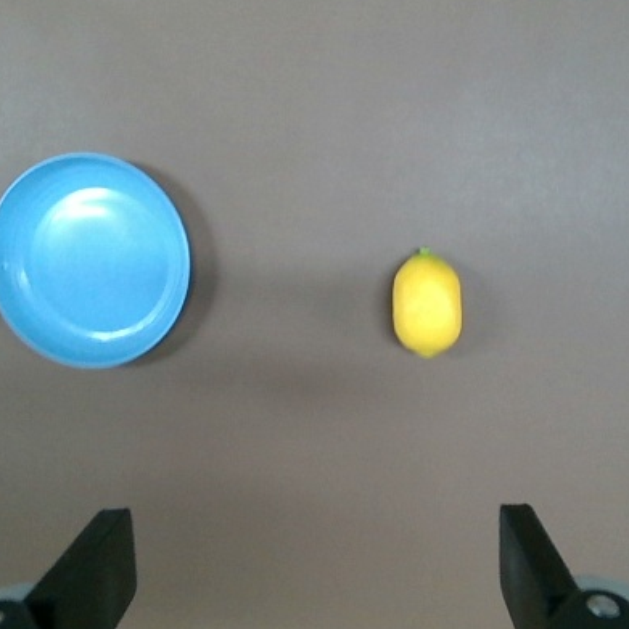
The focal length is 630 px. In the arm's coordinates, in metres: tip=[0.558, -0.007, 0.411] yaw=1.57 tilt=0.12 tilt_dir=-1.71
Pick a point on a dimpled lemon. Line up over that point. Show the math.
Dimpled lemon: at (425, 291)
Going straight down, the gripper lands at: (393, 314)
Offset right in the image ~ 0.027 m
Offset up in the image ~ 0.021 m
Image right, in the arm's axes = (cos(yaw), sin(yaw)) = (cos(1.57), sin(1.57)) = (0.001, 1.000)
Image up, in the arm's axes = (-sin(yaw), cos(yaw)) = (-1.000, 0.001)
Move = offset right * image right + offset up * image up = 0.027 * (0.001, 1.000) + 0.021 * (-1.000, 0.001) = (-0.021, 0.027) m
Target = tip + move = (0.558, -0.007) + (-0.021, 0.027) = (0.537, 0.020) m
Length of the move = sqrt((-0.021)**2 + 0.027**2) = 0.034 m
Already lined up (within 0.02 m)? 0.034 >= 0.02, so no
